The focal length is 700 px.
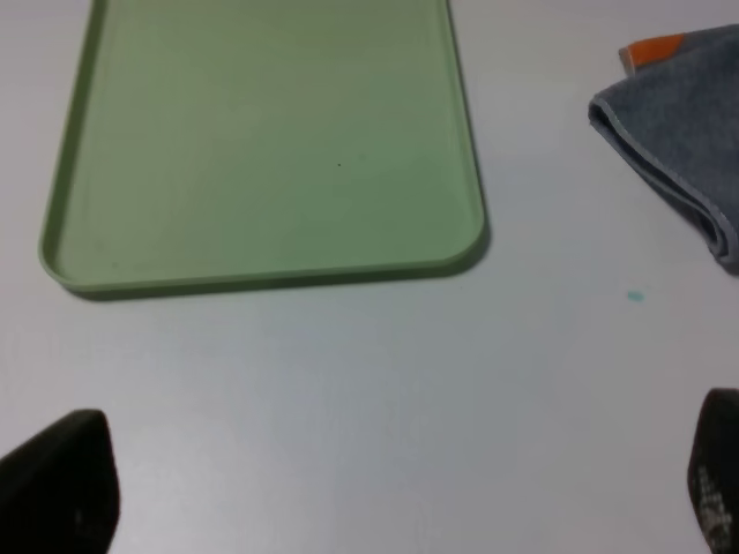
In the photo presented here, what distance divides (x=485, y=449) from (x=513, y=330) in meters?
0.072

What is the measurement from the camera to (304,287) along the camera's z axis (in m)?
0.420

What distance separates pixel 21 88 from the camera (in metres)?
0.516

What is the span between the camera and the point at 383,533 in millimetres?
345

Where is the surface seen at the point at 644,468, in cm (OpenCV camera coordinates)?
(13.9, 9.7, 35.8)

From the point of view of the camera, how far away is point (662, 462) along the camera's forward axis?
359 mm

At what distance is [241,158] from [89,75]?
14.2 centimetres

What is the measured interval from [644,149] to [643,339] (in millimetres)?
128

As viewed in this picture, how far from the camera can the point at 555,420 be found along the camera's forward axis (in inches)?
14.64

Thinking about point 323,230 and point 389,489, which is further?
point 323,230

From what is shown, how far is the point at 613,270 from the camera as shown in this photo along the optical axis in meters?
0.418

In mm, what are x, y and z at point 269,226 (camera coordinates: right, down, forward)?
(-63, -31, 441)

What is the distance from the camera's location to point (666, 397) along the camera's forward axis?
376mm

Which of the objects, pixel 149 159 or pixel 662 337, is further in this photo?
pixel 149 159

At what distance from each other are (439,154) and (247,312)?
16.5 centimetres

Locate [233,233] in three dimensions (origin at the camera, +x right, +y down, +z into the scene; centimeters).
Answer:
(-8.5, -2.6, 43.9)

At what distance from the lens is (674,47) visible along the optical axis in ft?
1.621

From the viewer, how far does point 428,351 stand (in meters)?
0.395

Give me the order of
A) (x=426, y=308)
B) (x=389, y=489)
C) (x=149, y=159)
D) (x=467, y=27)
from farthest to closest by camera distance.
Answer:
1. (x=467, y=27)
2. (x=149, y=159)
3. (x=426, y=308)
4. (x=389, y=489)

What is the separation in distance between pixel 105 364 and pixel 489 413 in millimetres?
215

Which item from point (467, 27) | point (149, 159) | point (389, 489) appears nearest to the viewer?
point (389, 489)

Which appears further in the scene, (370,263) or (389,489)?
(370,263)

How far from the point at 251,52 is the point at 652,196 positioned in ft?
0.987
